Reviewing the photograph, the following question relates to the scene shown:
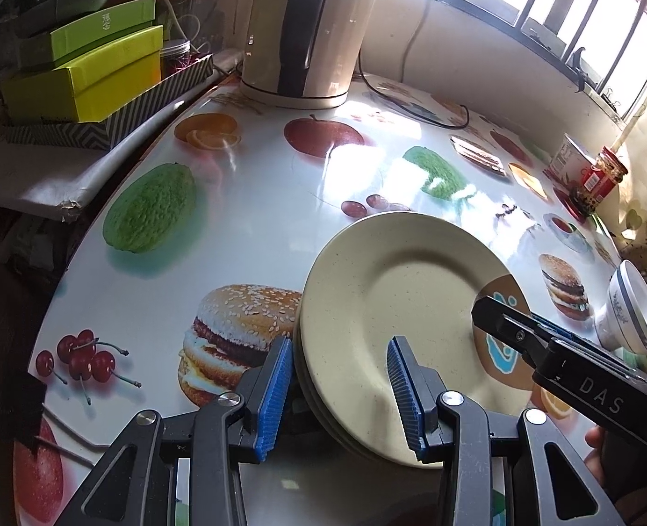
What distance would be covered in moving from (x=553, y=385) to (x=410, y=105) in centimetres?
43.6

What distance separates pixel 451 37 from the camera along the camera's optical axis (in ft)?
1.284

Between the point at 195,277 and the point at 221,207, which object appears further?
the point at 221,207

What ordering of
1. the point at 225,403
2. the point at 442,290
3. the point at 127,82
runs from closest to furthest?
the point at 225,403, the point at 442,290, the point at 127,82

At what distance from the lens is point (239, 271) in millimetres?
171

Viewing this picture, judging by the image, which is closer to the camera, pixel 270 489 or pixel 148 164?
pixel 270 489

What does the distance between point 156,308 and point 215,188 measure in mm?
103

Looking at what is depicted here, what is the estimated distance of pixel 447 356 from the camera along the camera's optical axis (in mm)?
140

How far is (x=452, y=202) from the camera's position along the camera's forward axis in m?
0.256

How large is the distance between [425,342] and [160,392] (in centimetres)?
14.4

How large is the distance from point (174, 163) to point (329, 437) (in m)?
0.234

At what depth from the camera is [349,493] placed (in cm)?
11.0

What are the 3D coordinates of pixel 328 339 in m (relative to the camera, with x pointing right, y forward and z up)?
(0.002, 0.125, -0.034)

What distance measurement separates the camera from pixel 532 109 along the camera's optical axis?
45.2cm

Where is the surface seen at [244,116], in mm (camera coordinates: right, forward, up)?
(-87, 274, 158)

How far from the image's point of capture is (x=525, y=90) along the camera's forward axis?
42.5 centimetres

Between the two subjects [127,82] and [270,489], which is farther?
[127,82]

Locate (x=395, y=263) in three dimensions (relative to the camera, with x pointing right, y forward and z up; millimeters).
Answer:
(41, 159, 0)

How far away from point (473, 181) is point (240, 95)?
11.88 inches

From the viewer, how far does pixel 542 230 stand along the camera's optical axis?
27.7 centimetres

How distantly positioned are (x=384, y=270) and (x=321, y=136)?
18.1 centimetres

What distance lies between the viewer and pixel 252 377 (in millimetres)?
92

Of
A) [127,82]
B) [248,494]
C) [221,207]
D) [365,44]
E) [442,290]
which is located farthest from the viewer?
[365,44]
